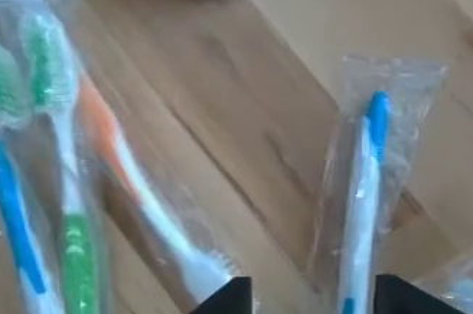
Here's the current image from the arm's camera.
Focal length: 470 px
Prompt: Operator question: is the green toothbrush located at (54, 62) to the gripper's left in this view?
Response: Yes

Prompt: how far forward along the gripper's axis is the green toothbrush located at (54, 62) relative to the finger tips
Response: 0.059 m

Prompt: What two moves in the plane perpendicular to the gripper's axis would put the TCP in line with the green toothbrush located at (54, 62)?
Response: 0.081 m to the left, 0.048 m up

